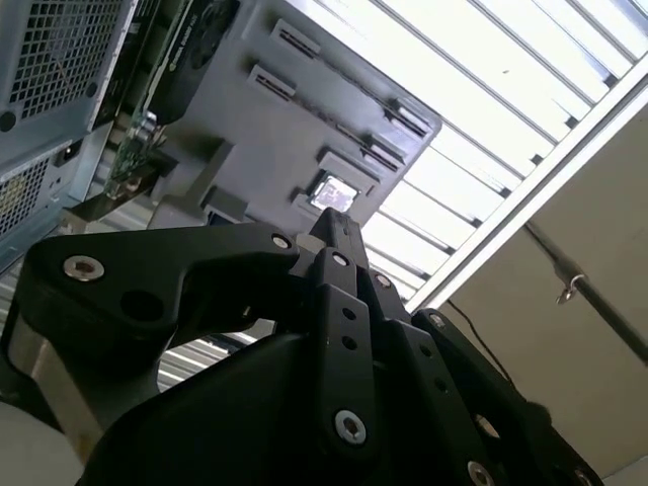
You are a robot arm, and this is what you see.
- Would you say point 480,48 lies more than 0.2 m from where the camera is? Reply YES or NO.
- YES
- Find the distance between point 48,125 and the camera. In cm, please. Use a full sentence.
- Measured from the camera, point 48,125 is 23.1 cm away.
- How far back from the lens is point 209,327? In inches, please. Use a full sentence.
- Point 209,327 is at a depth of 4.0 in.
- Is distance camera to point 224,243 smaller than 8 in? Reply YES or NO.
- YES
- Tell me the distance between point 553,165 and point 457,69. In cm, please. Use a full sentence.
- The distance from point 553,165 to point 457,69 is 13.2 cm.
